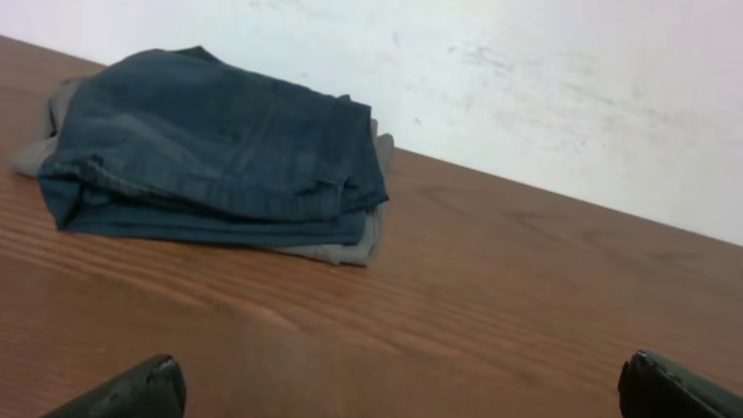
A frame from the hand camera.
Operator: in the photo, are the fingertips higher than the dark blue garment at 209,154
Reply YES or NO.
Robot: NO
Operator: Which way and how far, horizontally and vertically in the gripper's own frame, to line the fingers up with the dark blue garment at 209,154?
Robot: left by 16.1 centimetres, then down by 5.1 centimetres
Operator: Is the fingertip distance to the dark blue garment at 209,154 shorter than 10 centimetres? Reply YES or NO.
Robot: NO
